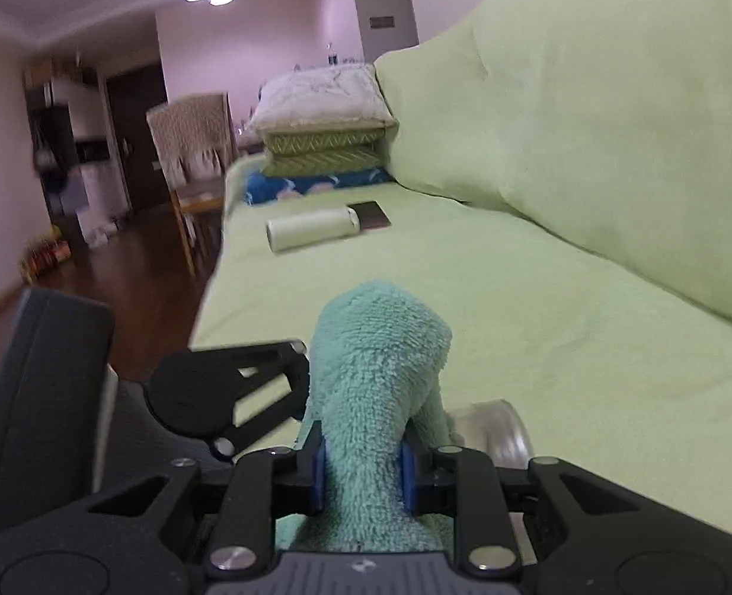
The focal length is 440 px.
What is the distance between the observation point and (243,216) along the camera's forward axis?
4.327 feet

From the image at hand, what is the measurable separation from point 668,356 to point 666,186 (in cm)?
20.6

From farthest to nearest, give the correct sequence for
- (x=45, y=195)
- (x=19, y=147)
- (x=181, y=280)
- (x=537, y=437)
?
1. (x=45, y=195)
2. (x=19, y=147)
3. (x=181, y=280)
4. (x=537, y=437)

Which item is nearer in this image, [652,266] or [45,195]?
[652,266]

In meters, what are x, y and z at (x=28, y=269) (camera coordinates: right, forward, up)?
(-3.317, 3.442, 0.335)

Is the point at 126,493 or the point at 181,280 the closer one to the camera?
the point at 126,493

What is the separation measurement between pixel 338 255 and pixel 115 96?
519.9 cm

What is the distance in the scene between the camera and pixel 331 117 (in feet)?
4.135

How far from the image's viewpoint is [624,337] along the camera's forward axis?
364mm

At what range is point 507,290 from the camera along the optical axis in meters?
0.497

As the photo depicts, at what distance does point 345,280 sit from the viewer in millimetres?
611

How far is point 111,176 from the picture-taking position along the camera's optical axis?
4635 millimetres

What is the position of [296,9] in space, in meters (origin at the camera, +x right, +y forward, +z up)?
(-0.629, 3.416, 2.656)

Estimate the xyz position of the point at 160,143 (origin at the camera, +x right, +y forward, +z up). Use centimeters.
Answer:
(-101.1, 194.5, 77.5)

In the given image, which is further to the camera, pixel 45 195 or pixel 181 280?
pixel 45 195

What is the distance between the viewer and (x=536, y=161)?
2.206 ft

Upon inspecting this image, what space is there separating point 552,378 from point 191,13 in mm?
4463

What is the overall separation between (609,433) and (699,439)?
2.80 inches

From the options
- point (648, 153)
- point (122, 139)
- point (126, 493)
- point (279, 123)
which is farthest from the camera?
point (122, 139)

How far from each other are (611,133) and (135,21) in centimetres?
484.5

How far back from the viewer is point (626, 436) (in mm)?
256

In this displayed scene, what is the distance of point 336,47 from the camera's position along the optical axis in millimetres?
3025

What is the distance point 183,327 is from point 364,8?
7.417 feet
